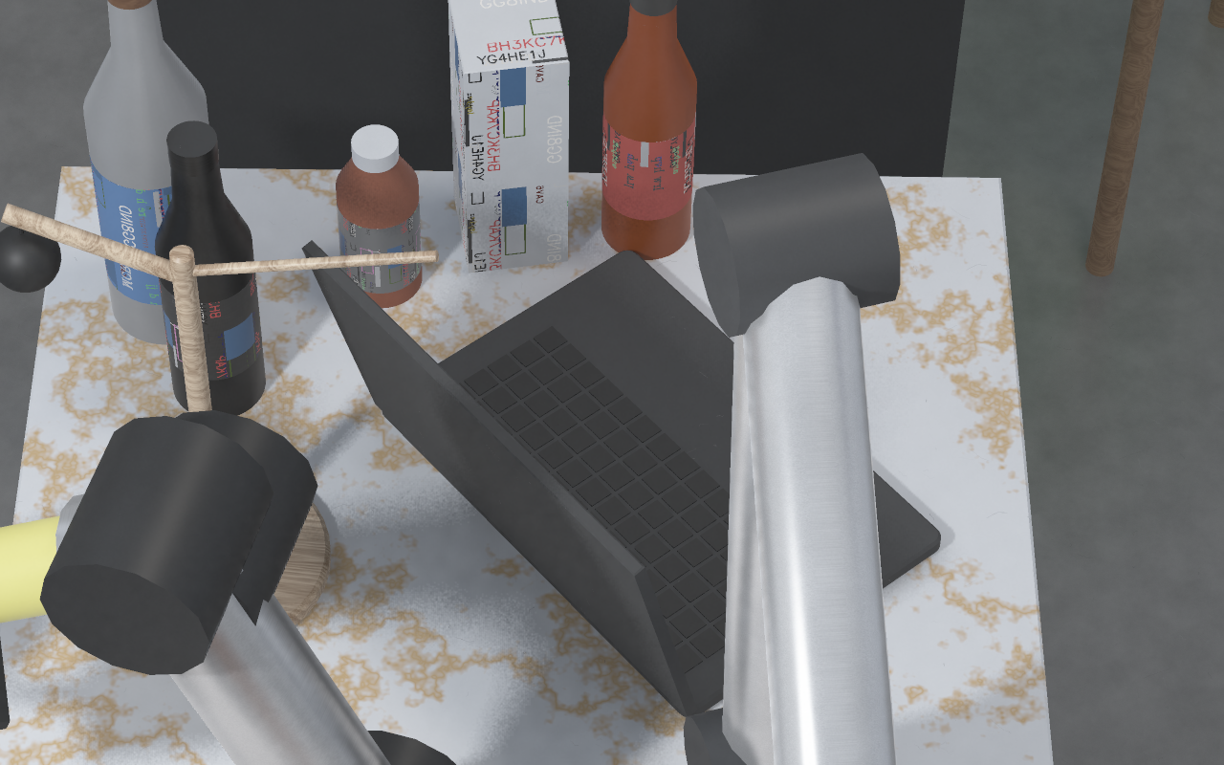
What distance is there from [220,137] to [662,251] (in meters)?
0.63

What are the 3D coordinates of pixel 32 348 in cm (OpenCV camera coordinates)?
(-55.8, -3.3, 341.8)

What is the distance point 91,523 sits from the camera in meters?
1.75

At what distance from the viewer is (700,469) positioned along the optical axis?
7.358 feet

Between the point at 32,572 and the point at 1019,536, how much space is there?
2.207ft

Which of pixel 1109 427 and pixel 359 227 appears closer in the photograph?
pixel 359 227

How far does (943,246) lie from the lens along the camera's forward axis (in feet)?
7.81

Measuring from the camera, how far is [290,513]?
1832 mm

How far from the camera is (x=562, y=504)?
78.60 inches

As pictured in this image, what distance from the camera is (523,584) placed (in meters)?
2.20

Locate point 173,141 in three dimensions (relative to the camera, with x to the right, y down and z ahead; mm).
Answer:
(-261, -144, 2116)

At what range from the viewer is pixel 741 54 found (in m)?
2.80

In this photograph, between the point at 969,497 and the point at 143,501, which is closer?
the point at 143,501

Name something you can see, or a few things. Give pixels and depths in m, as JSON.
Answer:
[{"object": "box", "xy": [510, 131], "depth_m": 2.258}, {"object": "ball", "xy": [27, 260], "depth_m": 1.977}]

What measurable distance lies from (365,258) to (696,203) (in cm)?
32.4

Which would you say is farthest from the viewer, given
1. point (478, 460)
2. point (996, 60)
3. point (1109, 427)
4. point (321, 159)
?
point (996, 60)

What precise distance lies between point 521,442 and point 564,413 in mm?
35

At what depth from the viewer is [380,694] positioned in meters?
2.15
